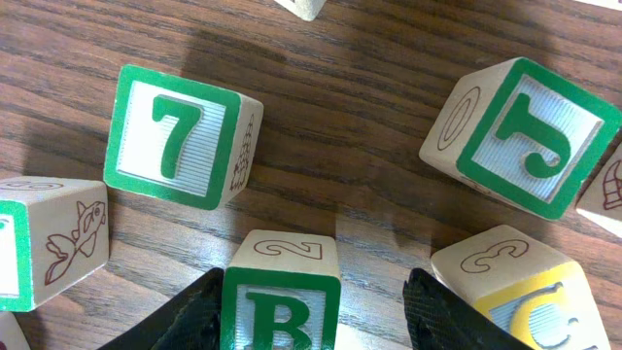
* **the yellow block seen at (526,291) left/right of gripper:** right
